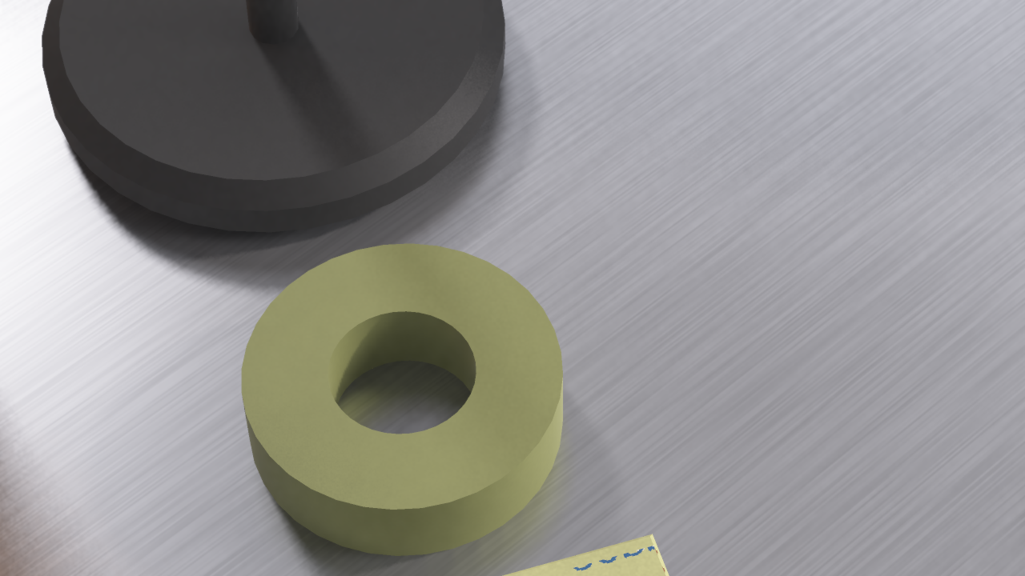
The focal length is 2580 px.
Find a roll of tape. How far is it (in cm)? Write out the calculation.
Position in the image: (416, 470)
Edges: (243, 399), (562, 399)
Size in pixels = 562 - 243 = 319 px
True size ≈ 6.8 cm
Distance = focal length * true size / size in pixels = 2580 * 6.8 / 319 = 55.0 cm
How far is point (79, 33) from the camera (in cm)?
61.5
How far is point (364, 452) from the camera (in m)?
0.543
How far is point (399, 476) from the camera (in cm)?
53.9
